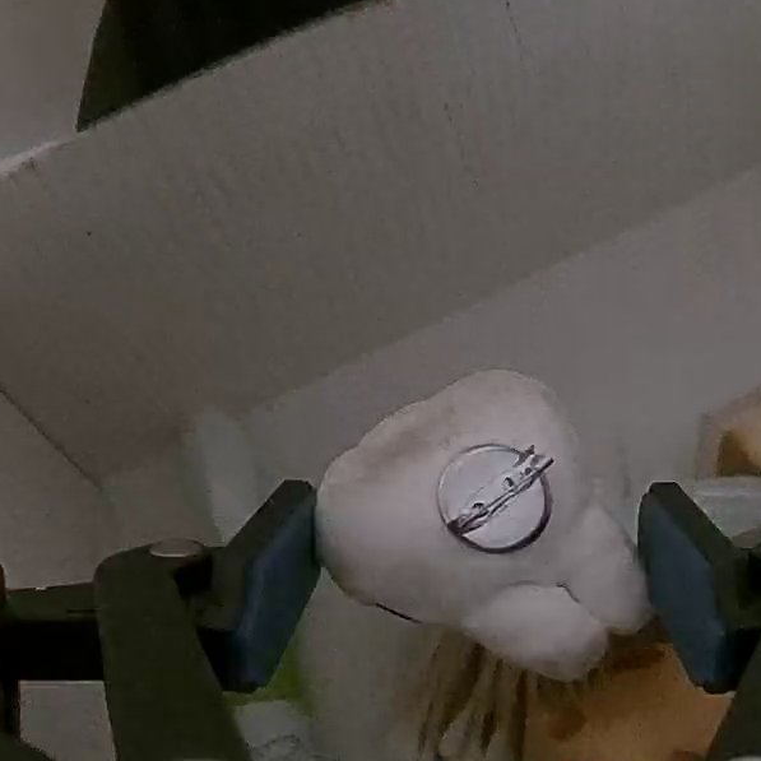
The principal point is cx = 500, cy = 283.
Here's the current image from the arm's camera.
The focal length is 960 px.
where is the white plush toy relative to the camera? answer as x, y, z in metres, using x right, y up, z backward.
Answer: (0.002, -0.038, -0.141)
